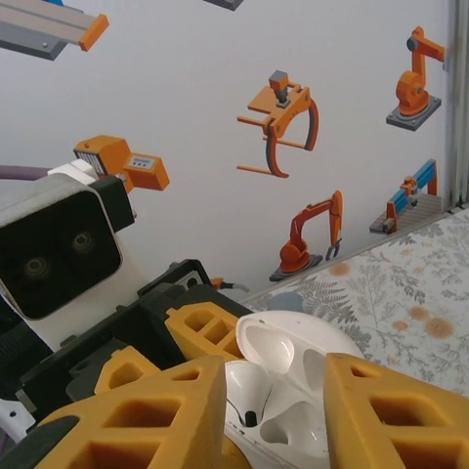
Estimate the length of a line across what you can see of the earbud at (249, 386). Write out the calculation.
Physical size ≈ 1.8 cm
Opposite edges: (249, 362), (249, 427)
Size in pixels = 427 - 362 = 65 px
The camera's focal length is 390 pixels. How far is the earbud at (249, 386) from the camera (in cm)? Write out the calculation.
Depth = focal length · physical size / size in pixels = 390 · 1.8 / 65 = 10.8 cm
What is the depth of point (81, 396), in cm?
13.2
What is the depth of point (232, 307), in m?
0.158
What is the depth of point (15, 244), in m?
0.127
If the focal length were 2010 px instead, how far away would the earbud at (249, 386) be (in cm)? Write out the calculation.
Depth = focal length · physical size / size in pixels = 2010 · 1.8 / 65 = 55.7 cm
